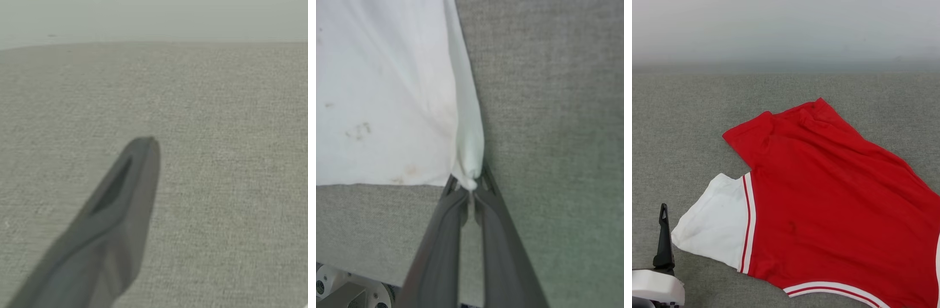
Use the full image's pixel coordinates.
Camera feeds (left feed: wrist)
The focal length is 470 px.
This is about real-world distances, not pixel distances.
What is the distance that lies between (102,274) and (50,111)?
0.304 meters

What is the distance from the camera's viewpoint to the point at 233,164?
0.915 feet

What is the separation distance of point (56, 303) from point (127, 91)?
1.030 feet

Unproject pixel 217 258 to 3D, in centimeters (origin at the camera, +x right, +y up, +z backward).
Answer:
(3.0, -5.1, -22.8)

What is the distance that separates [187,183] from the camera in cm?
27.4

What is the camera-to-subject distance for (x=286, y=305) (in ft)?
0.658

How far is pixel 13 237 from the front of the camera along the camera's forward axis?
0.270m

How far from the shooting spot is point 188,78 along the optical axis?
388 mm

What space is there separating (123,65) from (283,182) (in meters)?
0.220

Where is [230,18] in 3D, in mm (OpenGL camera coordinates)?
(98, 179, -600)

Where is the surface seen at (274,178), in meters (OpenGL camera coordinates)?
(0.068, -0.014, -0.263)

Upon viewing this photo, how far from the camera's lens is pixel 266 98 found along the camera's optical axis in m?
0.337

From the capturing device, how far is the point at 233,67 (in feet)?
1.305

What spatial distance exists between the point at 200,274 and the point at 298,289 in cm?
4.7

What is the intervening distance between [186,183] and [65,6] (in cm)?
46.7

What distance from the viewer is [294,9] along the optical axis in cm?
56.5

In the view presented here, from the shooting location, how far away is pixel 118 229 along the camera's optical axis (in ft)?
0.273
